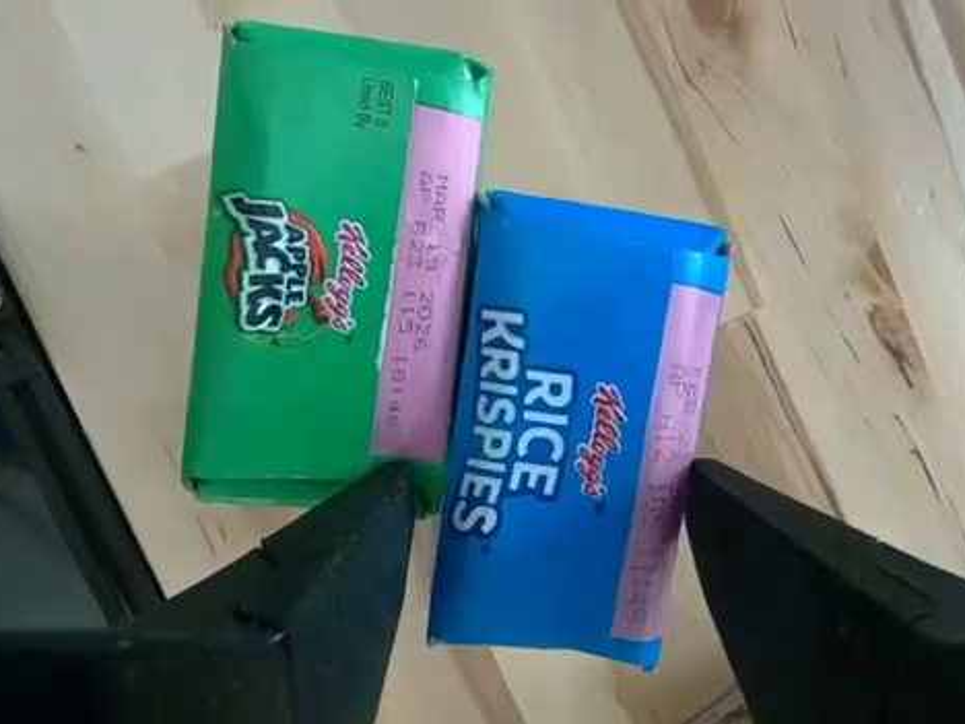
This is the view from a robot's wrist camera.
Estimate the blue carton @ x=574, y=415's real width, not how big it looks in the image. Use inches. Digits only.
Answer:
1.5
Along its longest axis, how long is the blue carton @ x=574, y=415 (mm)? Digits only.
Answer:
68
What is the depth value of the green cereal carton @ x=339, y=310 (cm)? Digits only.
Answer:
10.0
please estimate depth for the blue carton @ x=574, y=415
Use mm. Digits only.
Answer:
101
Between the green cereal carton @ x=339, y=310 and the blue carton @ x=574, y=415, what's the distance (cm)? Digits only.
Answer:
3.8
